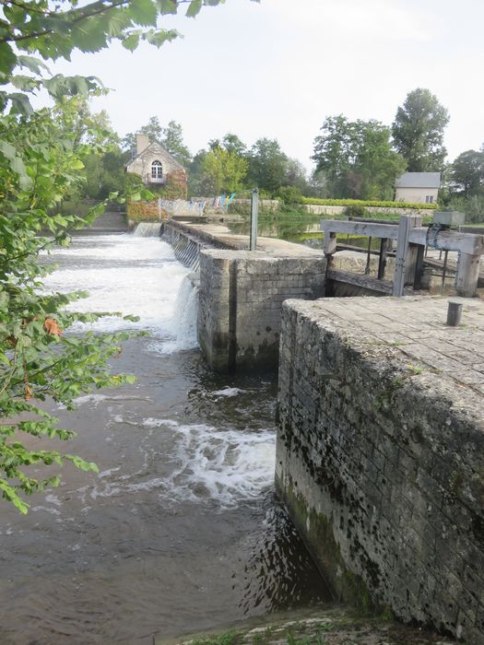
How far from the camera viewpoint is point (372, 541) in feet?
10.9

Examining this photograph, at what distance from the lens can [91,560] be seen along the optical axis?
4625 millimetres

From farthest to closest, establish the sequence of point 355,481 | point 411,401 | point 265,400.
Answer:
point 265,400 > point 355,481 > point 411,401

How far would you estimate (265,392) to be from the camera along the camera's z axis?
337 inches

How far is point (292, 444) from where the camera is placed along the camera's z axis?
4.91 m

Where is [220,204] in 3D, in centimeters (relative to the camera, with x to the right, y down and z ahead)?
(-174, -974, 4222)

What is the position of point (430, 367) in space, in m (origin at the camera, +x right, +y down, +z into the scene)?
(1.20, 0.29, 3.29)

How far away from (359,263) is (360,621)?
757cm

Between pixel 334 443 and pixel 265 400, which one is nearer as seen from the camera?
pixel 334 443

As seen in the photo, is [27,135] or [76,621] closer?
[27,135]

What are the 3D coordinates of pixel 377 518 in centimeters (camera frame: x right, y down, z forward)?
(86, 124, 326)

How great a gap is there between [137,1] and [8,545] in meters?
4.88

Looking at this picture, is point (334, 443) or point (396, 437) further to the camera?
point (334, 443)

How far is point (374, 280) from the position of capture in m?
7.97

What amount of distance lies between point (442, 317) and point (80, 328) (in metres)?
9.12

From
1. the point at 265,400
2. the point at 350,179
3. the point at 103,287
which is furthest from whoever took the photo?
the point at 350,179

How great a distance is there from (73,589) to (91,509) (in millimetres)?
1157

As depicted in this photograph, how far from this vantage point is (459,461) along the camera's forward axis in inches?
95.0

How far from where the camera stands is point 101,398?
8289mm

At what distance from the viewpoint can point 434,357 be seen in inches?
138

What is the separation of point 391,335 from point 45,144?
2.97m

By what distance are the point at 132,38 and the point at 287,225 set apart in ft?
133

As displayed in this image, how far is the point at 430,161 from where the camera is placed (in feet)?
218
